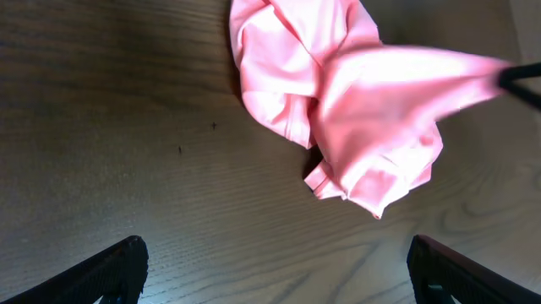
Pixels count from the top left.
Prompt: Along the tool's pointing axis, how far past the tip is the pink fabric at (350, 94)? Report lengths in millimetres. Format: JSON
Response: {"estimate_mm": 193}

Prompt: The gripper should point straight at the pink fabric. How far must it move in each in-plane direction? Report lengths in millimetres. Format: JSON Use signs: + is right and down.
Response: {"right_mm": 75, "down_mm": -6}

